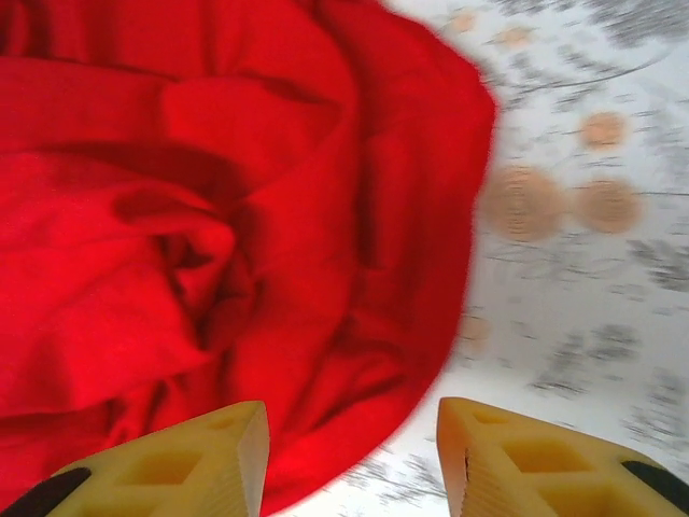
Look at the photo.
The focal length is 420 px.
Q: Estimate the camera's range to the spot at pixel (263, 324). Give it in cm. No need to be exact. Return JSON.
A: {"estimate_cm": 18}
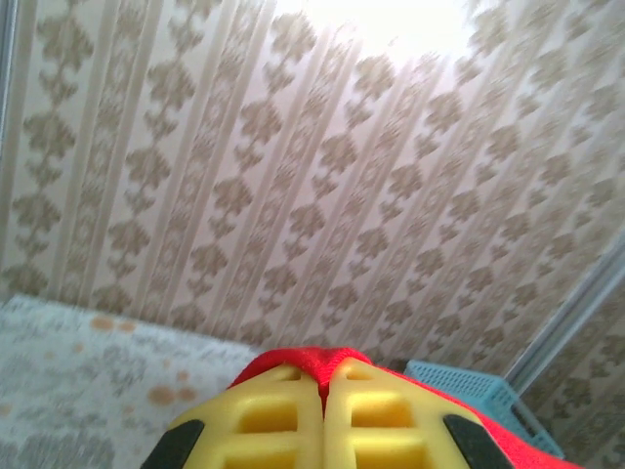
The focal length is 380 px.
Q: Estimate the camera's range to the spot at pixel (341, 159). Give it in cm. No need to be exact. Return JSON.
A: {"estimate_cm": 66}
